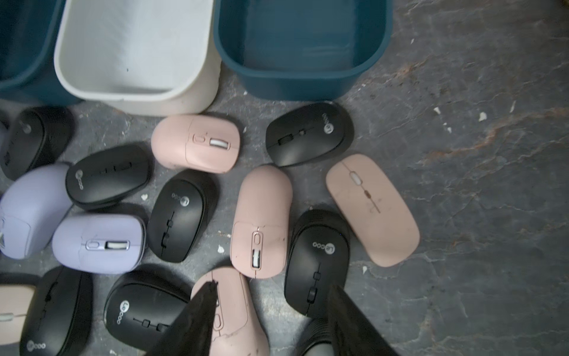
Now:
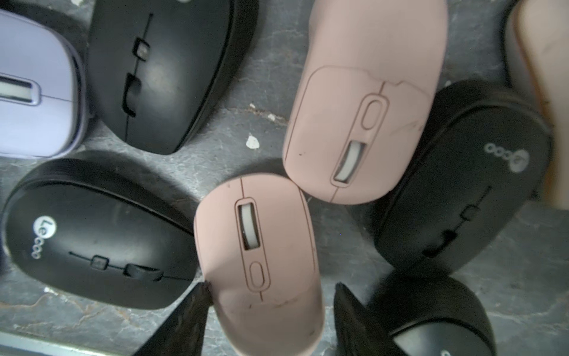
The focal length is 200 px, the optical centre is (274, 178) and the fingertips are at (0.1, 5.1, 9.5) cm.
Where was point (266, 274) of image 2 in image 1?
[221, 320]
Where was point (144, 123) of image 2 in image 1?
[169, 250]
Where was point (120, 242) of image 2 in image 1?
[156, 311]
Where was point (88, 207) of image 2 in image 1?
[143, 294]
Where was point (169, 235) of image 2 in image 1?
[178, 305]
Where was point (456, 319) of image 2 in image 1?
[330, 340]
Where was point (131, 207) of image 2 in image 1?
[162, 292]
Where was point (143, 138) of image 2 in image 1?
[168, 256]
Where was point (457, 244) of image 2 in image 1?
[319, 294]
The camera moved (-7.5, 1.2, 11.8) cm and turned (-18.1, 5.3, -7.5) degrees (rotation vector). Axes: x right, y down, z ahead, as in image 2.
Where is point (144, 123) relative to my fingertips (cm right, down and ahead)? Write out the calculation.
In image 1: (169, 250)
Lens distortion: small, but non-square pixels can throw off triangulation
Depth by eye: about 9.2 cm
Right of the camera = (x - centre x) * depth / focal length = (144 - 274) * 9.2 / 200 = -6.0 cm
Down from the camera = (y - centre y) * depth / focal length = (123 - 178) * 9.2 / 200 = -2.5 cm
Offset = (right, down, depth) - fingertips = (-6.0, -2.5, 9.2) - (0.1, 5.1, 9.5) = (-6.1, -7.6, -0.3) cm
Would closing now pinch that exact spot? no
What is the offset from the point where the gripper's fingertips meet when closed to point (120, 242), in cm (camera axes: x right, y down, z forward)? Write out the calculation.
In image 1: (156, 311)
Lens distortion: small, but non-square pixels can throw off triangulation
Depth by eye: about 9.7 cm
Right of the camera: about -7.5 cm
Down from the camera: about 2.9 cm
Offset = (right, down, depth) - fingertips = (-7.5, 2.9, 9.7) - (0.1, 5.1, 9.5) = (-7.6, -2.2, 0.2) cm
Would closing now pinch that exact spot? no
